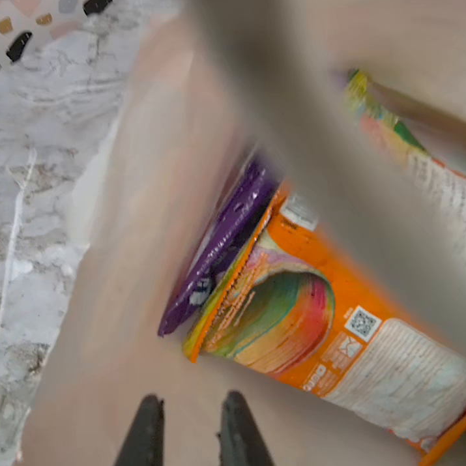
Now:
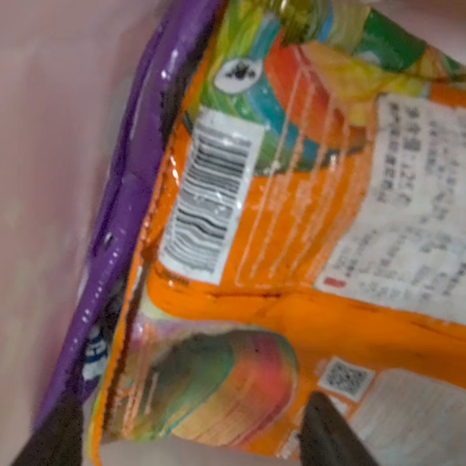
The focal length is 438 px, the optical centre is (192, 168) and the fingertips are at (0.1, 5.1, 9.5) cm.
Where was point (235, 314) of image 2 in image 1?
[312, 258]
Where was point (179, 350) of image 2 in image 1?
[269, 281]
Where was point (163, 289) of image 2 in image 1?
[280, 229]
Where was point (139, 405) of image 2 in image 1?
[233, 317]
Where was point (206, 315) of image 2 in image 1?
[298, 254]
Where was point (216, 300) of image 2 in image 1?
[308, 243]
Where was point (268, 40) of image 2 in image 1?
[362, 112]
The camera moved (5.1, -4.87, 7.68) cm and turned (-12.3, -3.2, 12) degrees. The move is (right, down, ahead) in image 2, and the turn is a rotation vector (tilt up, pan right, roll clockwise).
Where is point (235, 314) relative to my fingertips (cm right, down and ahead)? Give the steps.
Match in image 1: (312, 258)
Lens distortion: small
With the camera's turn undone = (312, 258) rotated by (12.3, 3.2, -12) degrees = (343, 135)
Disparity in y = 135 - 314 = -179 px
Pixels from centre = 135 - 168 = -33 px
Depth = (focal length * move down - pixels from centre * move ahead) / disparity = (438 * (-4.87) - (-33) * 7.68) / (-179) = (-2133.06 - (-253.44)) / (-179) = -1879.62 / (-179) = 10.5 cm
Right of the camera ≈ 1.0 cm
Down from the camera ≈ 3.3 cm
Offset = (right, down, depth) - fingertips = (1.0, 3.3, 10.5) - (0.1, 5.1, 9.5) = (0.9, -1.8, 1.0) cm
Between the fingers? no
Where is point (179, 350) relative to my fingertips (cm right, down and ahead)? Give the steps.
Match in image 1: (269, 281)
Lens distortion: small
With the camera's turn undone = (269, 281) rotated by (12.3, 3.2, -12) degrees = (304, 165)
Disparity in y = 165 - 350 = -185 px
Pixels from centre = 165 - 168 = -3 px
Depth = (focal length * move down - pixels from centre * move ahead) / disparity = (438 * (-4.87) - (-3) * 7.68) / (-185) = (-2133.06 - (-23.04)) / (-185) = -2110.02 / (-185) = 11.4 cm
Right of the camera ≈ -0.3 cm
Down from the camera ≈ 4.4 cm
Offset = (right, down, depth) - fingertips = (-0.3, 4.4, 11.4) - (0.1, 5.1, 9.5) = (-0.4, -0.7, 1.9) cm
Between the fingers? no
